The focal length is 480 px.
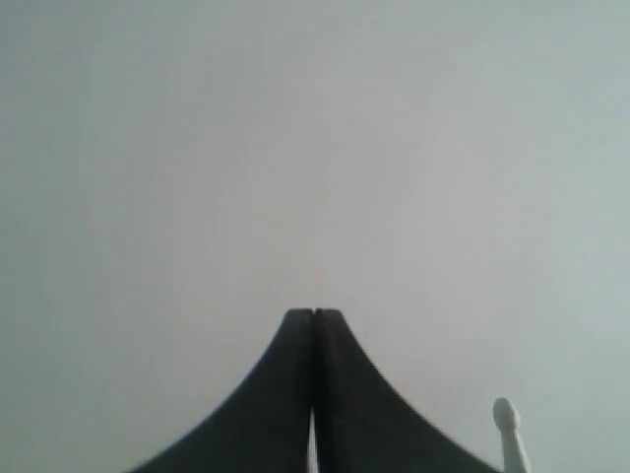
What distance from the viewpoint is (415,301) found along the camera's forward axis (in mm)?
678

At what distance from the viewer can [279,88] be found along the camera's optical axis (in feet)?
2.03

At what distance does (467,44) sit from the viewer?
643 mm

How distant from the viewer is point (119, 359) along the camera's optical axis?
63.6cm

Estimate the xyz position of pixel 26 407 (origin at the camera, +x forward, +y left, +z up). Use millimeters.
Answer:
(622, 365, -245)

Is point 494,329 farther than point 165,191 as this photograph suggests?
Yes

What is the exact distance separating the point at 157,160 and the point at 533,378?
608 mm

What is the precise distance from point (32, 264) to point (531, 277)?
0.67 m

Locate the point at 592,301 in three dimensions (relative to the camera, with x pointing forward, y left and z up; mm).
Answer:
(708, -403, -125)

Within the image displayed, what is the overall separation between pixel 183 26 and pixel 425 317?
499 millimetres

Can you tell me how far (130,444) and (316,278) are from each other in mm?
328

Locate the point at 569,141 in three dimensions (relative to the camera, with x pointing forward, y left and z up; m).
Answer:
(0.677, -0.355, 0.101)

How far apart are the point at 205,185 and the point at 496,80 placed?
0.41 metres

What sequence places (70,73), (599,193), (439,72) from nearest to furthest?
(70,73)
(439,72)
(599,193)

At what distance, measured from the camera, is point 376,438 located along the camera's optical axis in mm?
67

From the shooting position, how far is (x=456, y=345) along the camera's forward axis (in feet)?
2.27

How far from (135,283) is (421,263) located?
1.260ft

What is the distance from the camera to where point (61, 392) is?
2.059 ft

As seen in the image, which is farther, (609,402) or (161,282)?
(609,402)

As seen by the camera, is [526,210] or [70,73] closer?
[70,73]

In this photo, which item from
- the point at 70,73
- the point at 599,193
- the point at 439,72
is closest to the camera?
the point at 70,73

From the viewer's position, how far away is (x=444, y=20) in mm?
635

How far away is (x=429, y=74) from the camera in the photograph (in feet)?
2.09
